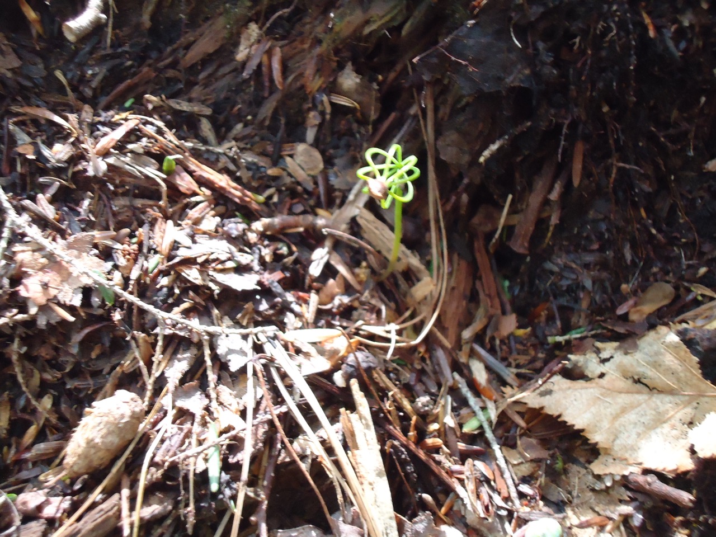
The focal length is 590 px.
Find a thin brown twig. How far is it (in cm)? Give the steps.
Pixel: (490, 438)
Edges: (454, 372), (518, 508)
Apparent size = √((518 - 454)² + (508 - 372)²) = 150 px
Actual size ≈ 3.7 cm
Depth = focal length × actual size / apparent size = 590 × 3.7 / 150 = 14.6 cm
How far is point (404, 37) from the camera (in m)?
0.154
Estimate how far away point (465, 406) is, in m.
0.151
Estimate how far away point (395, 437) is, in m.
0.139
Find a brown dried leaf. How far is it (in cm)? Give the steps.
Pixel: (58, 271)
Edges: (18, 289), (95, 257)
Apparent size = √((95 - 18)² + (289 - 257)²) = 83 px
Actual size ≈ 1.8 cm
Depth = focal length × actual size / apparent size = 590 × 1.8 / 83 = 12.8 cm
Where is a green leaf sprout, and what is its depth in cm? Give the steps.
Pixel: (390, 187)
Edges: (390, 147), (391, 271)
Apparent size = √((391 - 390)² + (271 - 147)²) = 124 px
Actual size ≈ 3.0 cm
Depth = focal length × actual size / apparent size = 590 × 3.0 / 124 = 14.3 cm
